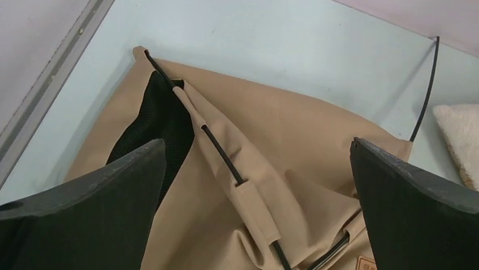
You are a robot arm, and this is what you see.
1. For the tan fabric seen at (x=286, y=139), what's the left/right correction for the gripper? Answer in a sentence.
I need to move sideways to line up with the tan fabric seen at (x=286, y=139), and the move is 3.8 centimeters to the right.
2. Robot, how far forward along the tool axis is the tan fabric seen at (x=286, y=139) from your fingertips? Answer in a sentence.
To be level with the tan fabric seen at (x=286, y=139), the gripper must still advance 17.0 centimeters.
